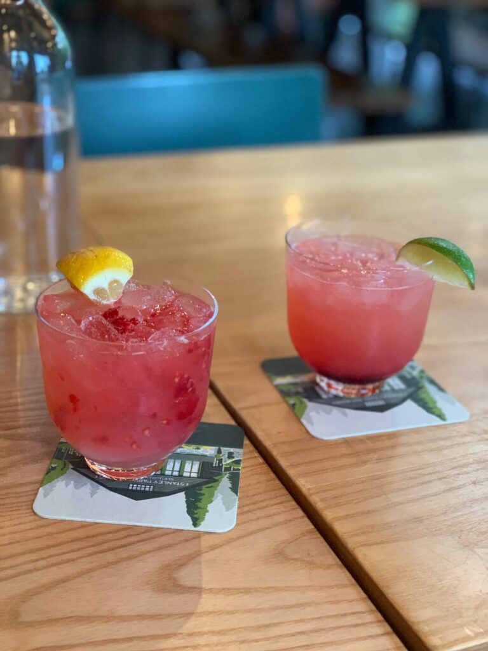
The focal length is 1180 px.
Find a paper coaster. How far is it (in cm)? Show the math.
Pixel: (156, 494)
Opposite edges: (35, 500), (240, 475)
Apparent span = √((240 - 35)² + (500 - 475)²) = 207 px
Real span ≈ 10.6 cm
Depth = focal length × real span / apparent span = 1180 × 10.6 / 207 = 60.4 cm
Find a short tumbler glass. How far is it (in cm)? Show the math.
Pixel: (126, 391)
Opposite edges: (46, 396), (208, 388)
Apparent span = √((208 - 46)² + (396 - 388)²) = 162 px
Real span ≈ 8.1 cm
Depth = focal length × real span / apparent span = 1180 × 8.1 / 162 = 59.0 cm
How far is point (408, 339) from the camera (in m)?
0.685
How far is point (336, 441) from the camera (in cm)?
65.5
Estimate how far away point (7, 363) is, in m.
0.722
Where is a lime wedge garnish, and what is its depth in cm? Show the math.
Pixel: (440, 260)
Opposite edges: (403, 245), (474, 275)
Apparent span = √((474 - 403)² + (275 - 245)²) = 77 px
Real span ≈ 4.3 cm
Depth = focal length × real span / apparent span = 1180 × 4.3 / 77 = 65.9 cm
